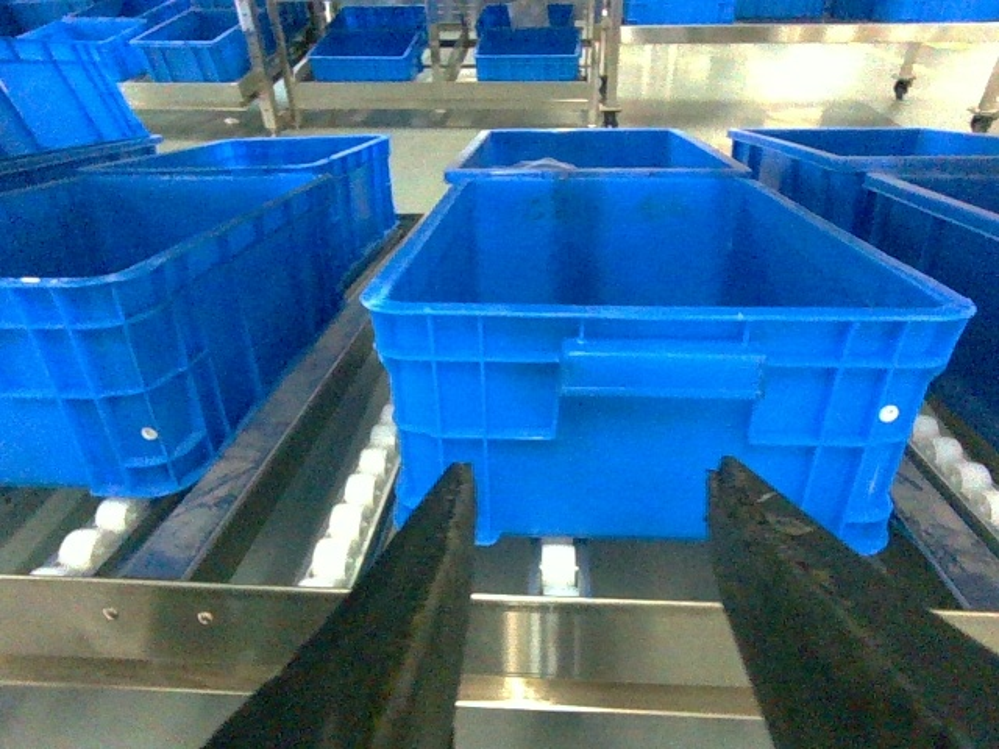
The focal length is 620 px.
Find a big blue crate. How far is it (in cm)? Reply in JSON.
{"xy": [587, 339], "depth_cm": 32.1}
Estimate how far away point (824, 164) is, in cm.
75.6
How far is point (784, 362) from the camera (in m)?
0.324
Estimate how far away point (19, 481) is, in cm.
44.0
